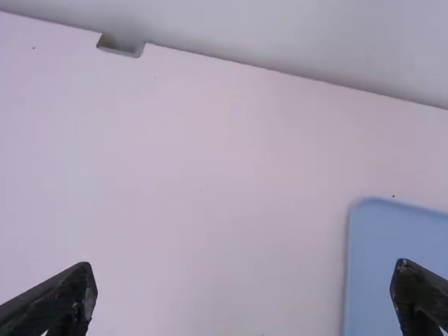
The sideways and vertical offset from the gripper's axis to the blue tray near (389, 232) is 17.8 cm right and 16.1 cm down.
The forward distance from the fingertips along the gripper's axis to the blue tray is 22.8 cm.
